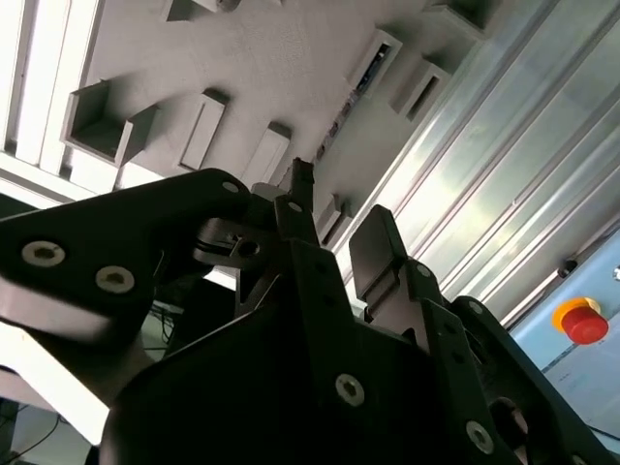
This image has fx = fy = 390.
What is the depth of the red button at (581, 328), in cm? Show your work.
Actual size: about 2.8 cm
Endpoints: (571, 339), (597, 313)
Size in pixels = sqrt((597 - 571)^2 + (339 - 313)^2) = 37 px
Distance from the camera = focal length * actual size / size in pixels = 390 * 2.8 / 37 = 29.5 cm
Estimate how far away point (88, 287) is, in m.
0.07
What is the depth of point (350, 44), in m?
0.24
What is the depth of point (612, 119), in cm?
26.3
